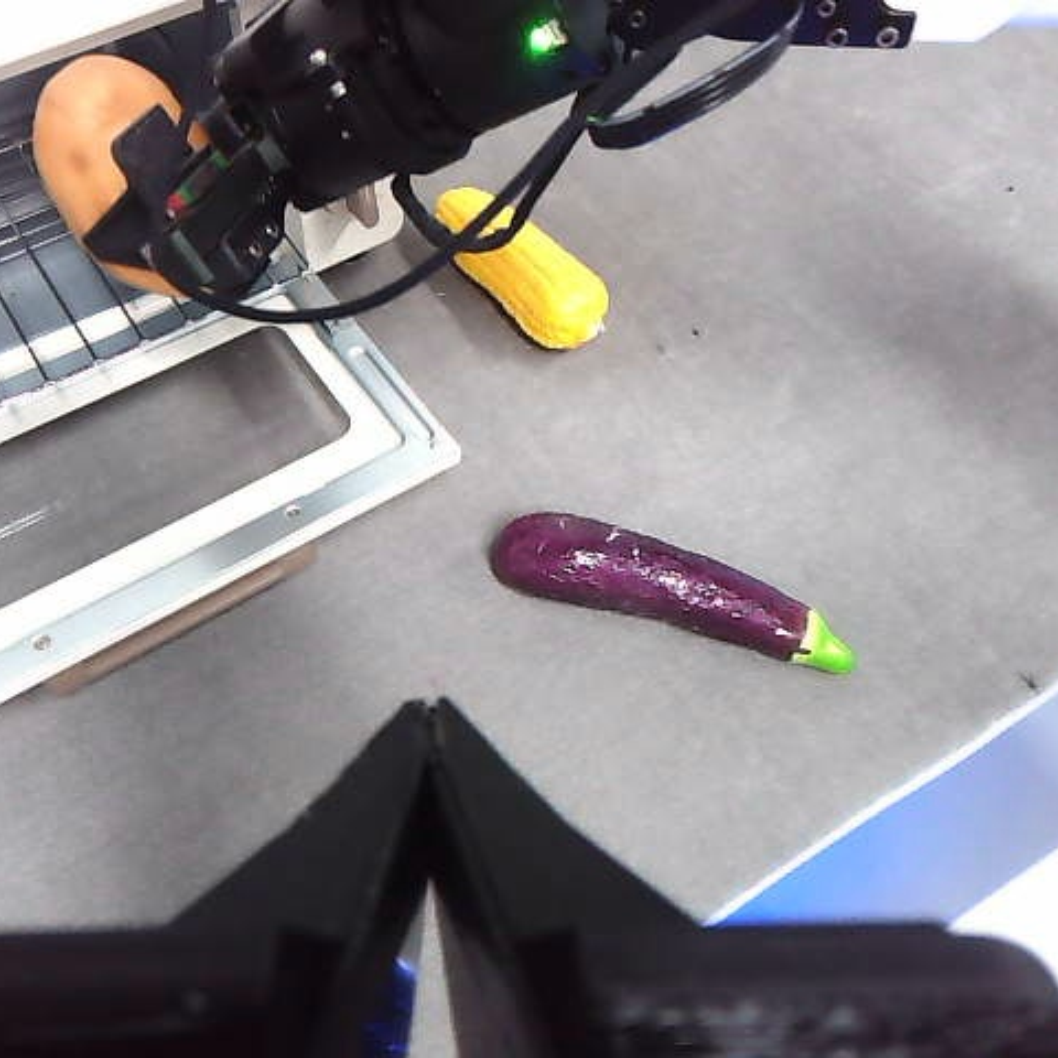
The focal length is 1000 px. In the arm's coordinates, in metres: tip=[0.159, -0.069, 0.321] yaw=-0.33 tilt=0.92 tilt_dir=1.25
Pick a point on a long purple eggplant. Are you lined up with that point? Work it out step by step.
Long purple eggplant: at (554, 556)
Spot straight below the gripper: (438, 1043)
Gap right in the image ~ 0.056 m
Gap up in the image ~ 0.198 m
Image right, in the arm's axes = (cos(yaw), sin(yaw)) = (cos(-0.33), sin(-0.33)) = (0.946, -0.324)
Image up, in the arm's axes = (-sin(yaw), cos(yaw)) = (0.324, 0.946)
Move = gap right * image right + gap up * image up = 0.056 * (0.946, -0.324) + 0.198 * (0.324, 0.946) = (0.117, 0.169) m
Goal = tip + move = (0.159, -0.069) + (0.117, 0.169) = (0.276, 0.100) m
Distance to move = sqrt(0.117**2 + 0.169**2) = 0.206 m
Lined up (within 0.02 m)? 0.206 >= 0.02, so no
